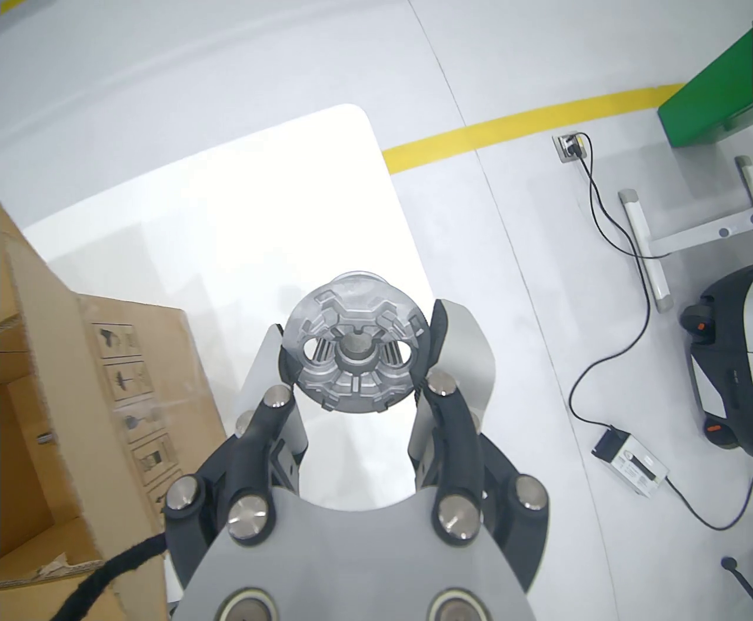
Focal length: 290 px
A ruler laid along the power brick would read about 25.0 cm.
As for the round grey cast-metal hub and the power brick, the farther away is the power brick.
